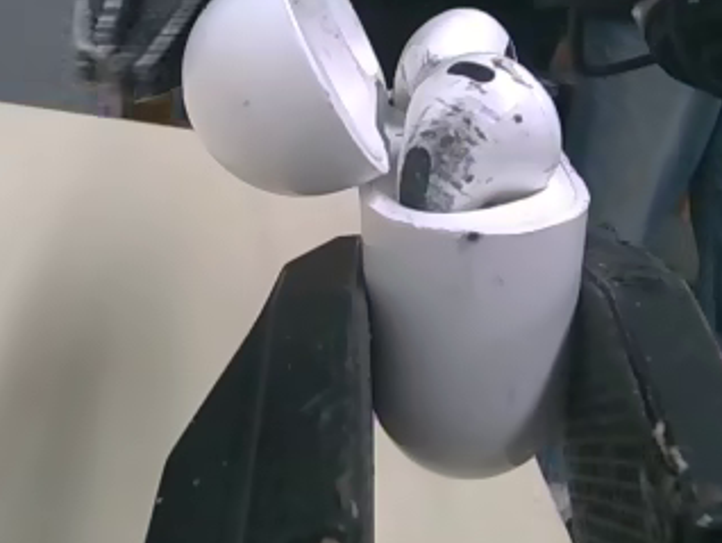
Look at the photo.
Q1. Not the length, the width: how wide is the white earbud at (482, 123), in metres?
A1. 0.013 m

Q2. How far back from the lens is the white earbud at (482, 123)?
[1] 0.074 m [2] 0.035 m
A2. 1

